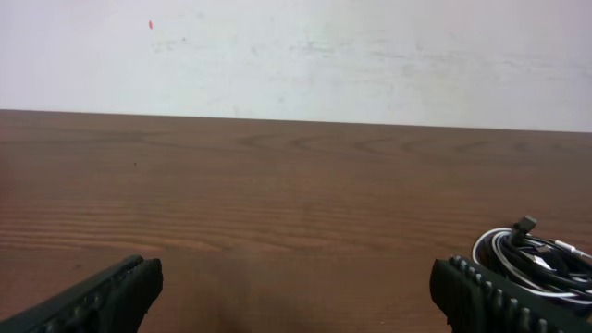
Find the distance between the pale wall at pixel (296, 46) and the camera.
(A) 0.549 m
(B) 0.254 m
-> (A) 0.549 m
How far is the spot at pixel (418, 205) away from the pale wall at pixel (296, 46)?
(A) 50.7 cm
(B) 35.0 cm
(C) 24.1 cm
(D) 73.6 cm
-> (B) 35.0 cm
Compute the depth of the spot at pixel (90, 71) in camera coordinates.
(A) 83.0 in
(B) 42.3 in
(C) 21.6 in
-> (C) 21.6 in
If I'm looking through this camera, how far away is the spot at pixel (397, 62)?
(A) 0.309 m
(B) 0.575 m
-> (B) 0.575 m
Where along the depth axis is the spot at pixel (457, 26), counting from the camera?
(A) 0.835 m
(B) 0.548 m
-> (B) 0.548 m
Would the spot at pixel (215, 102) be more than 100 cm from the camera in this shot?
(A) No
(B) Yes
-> (A) No
